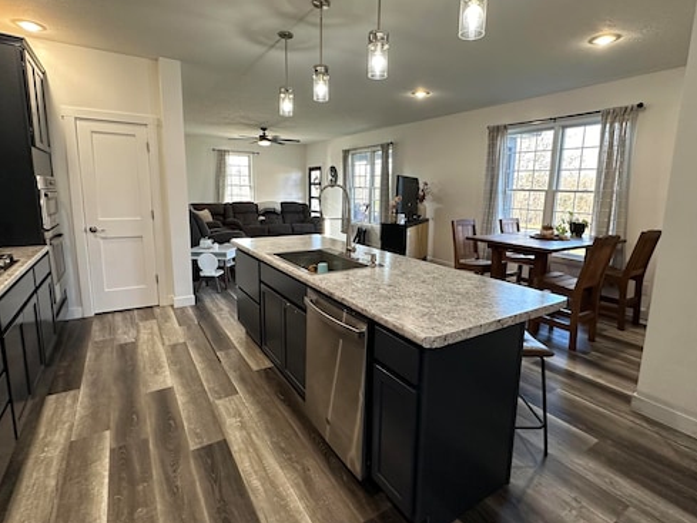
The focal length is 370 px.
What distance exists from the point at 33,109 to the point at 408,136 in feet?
17.9

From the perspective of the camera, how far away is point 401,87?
14.7ft

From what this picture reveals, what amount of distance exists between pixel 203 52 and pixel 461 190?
163 inches

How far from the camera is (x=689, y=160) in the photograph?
1945 millimetres

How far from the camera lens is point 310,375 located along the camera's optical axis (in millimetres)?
2057

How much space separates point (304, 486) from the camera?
5.77 ft

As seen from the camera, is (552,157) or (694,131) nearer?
(694,131)

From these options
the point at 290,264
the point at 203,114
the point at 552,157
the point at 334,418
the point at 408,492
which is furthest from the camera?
the point at 203,114

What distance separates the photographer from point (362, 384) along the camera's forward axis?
1608 millimetres

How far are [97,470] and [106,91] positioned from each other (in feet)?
11.0

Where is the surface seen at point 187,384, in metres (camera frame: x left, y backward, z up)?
(1.08, -2.63, -0.82)

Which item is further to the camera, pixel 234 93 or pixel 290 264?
pixel 234 93

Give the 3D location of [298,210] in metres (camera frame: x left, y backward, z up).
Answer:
(1.22, -9.37, 1.30)

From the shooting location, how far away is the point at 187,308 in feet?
13.6

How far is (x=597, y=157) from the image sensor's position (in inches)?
165

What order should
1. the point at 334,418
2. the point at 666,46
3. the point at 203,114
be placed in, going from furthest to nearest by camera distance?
1. the point at 203,114
2. the point at 666,46
3. the point at 334,418

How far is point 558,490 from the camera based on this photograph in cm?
171

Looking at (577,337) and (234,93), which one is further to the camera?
(234,93)

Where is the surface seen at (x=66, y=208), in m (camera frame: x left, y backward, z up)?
(2.63, -3.62, 0.51)

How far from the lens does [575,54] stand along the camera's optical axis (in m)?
3.23

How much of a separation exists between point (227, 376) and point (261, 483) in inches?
42.4

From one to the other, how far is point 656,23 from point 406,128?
455 cm

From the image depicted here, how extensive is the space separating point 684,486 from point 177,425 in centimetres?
257
